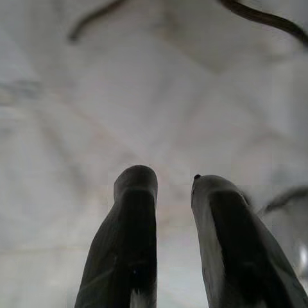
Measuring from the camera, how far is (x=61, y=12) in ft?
2.65

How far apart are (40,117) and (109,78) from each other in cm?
24.2

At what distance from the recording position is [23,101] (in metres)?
0.81

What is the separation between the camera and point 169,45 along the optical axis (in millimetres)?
803

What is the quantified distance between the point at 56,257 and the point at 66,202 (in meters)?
0.16

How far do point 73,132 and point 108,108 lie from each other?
0.413 feet

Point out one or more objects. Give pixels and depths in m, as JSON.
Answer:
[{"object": "floor", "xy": [40, 128], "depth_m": 0.791}]

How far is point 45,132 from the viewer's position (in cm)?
78.9

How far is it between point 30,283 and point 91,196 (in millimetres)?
321

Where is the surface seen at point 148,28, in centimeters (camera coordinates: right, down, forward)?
(-1.7, -38.7, 80.8)

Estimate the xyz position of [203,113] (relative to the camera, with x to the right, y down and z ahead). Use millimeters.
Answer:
(146, -118, 774)

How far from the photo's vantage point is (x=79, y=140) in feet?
2.54

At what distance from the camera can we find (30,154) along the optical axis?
79.0 centimetres

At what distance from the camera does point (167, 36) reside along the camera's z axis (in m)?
0.81

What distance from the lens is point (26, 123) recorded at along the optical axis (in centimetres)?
79.8
